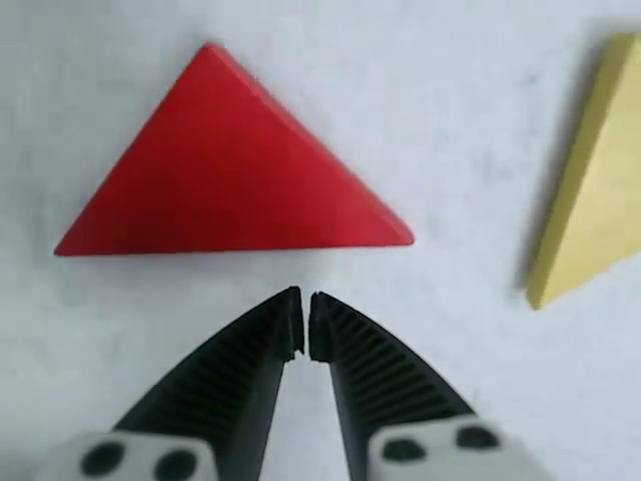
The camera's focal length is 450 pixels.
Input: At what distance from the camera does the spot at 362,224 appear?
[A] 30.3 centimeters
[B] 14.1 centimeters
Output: [B]
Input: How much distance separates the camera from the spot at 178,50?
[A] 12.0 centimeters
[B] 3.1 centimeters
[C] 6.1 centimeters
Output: [A]
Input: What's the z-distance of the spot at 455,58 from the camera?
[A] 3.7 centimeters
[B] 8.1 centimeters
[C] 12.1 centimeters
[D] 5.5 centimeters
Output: [C]
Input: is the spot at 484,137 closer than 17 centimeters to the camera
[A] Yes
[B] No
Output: [A]
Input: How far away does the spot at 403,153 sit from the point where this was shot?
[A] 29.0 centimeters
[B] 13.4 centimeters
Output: [B]
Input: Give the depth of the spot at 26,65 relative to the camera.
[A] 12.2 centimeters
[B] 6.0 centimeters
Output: [A]
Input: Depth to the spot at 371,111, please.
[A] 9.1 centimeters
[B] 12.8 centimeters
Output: [B]
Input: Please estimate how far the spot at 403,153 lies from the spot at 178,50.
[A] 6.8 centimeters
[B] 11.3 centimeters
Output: [A]
